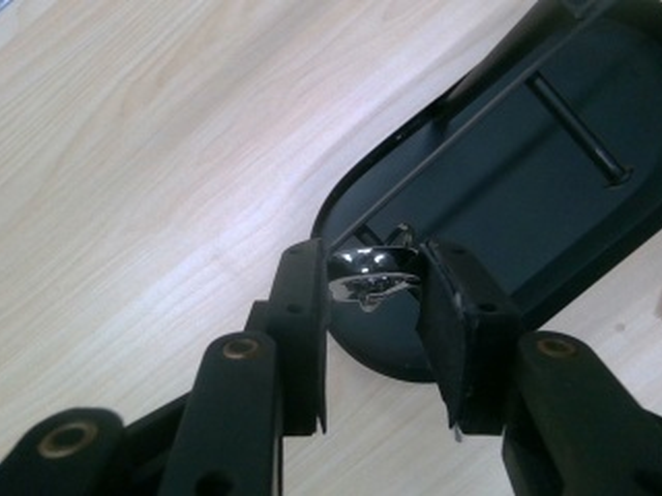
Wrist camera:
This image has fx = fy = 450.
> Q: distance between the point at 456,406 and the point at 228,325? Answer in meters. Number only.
0.253
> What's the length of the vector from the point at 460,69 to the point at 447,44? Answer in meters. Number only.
0.019
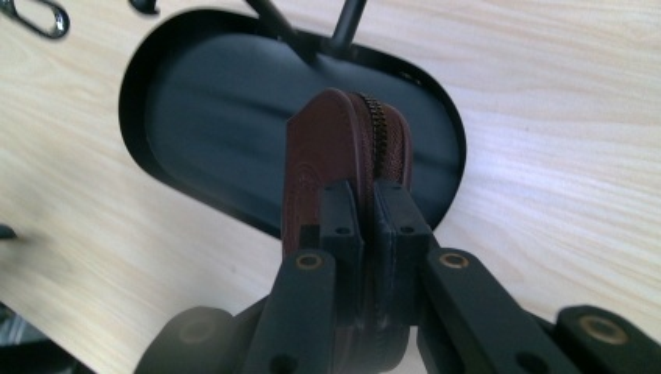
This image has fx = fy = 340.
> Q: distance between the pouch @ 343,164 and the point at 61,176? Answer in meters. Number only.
0.363
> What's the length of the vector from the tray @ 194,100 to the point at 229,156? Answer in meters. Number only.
0.065
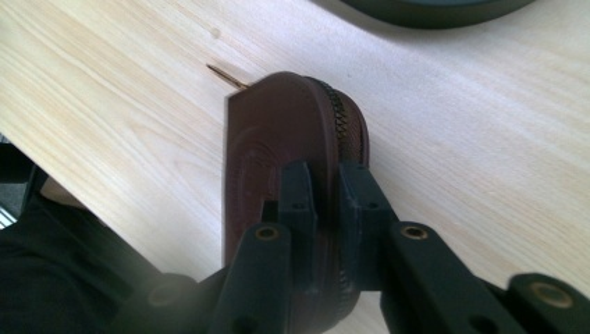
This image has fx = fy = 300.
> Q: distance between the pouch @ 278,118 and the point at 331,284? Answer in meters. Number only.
0.073
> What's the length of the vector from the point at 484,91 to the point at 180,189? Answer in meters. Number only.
0.178
